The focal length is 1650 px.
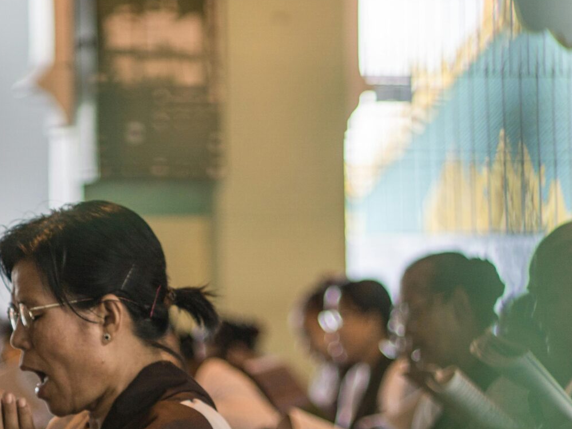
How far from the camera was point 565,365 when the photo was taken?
10.5 feet

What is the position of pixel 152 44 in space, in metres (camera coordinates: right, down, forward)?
(-0.52, -0.66, 6.42)

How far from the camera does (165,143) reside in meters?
6.40

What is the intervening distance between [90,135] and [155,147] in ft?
0.83

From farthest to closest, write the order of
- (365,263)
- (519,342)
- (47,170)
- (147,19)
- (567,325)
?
(365,263) > (47,170) > (147,19) > (567,325) > (519,342)

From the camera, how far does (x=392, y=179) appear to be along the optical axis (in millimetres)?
9495

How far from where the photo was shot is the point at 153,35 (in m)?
6.43

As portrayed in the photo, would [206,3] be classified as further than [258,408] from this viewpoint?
Yes

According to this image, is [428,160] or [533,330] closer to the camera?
[533,330]

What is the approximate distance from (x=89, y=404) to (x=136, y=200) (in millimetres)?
4035

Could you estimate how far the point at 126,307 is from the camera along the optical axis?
205 centimetres

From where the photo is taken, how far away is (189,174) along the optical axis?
6.38 meters

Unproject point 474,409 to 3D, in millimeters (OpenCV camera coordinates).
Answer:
(279, 288, 2418)

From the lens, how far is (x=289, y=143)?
11.8 ft

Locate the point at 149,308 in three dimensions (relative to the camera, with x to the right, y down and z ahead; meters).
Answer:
(-0.17, 0.12, 2.06)

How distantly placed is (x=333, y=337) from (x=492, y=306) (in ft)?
10.0

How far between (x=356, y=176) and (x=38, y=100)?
2.01 metres

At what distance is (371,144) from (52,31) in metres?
3.20

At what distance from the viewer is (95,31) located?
21.5ft

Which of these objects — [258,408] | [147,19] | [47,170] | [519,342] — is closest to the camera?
[519,342]

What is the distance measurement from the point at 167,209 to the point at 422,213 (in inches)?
134

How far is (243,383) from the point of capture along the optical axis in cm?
487

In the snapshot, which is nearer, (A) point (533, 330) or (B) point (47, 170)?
(A) point (533, 330)
